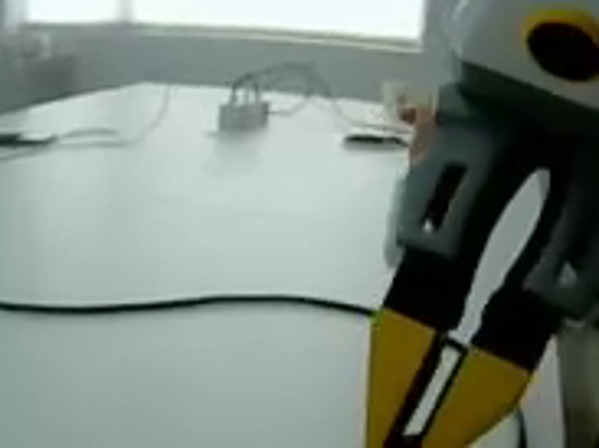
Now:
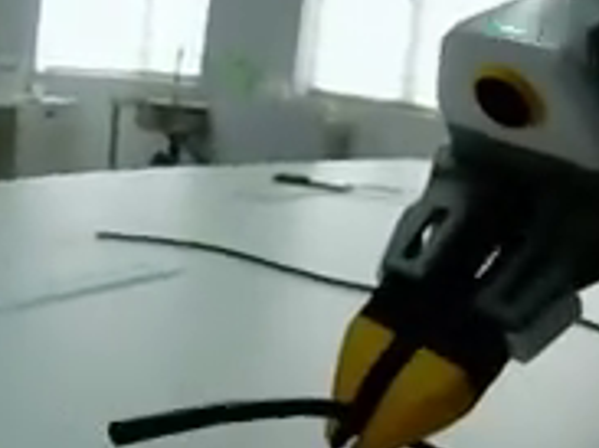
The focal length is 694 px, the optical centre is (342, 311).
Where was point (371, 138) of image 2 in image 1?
[91, 69]
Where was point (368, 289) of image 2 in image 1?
[51, 302]
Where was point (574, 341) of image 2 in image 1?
[326, 330]
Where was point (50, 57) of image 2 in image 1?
out of view
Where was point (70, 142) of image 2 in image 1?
out of view
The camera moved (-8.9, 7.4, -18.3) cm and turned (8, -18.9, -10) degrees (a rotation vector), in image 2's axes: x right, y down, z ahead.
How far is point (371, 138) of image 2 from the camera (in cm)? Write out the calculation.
In image 1: (91, 69)
Lens distortion: too large to triangulate
Estimated depth ~ 302.5 cm
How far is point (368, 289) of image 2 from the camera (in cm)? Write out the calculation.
In image 1: (51, 302)
Lens distortion: too large to triangulate
Estimated depth ~ 80.4 cm
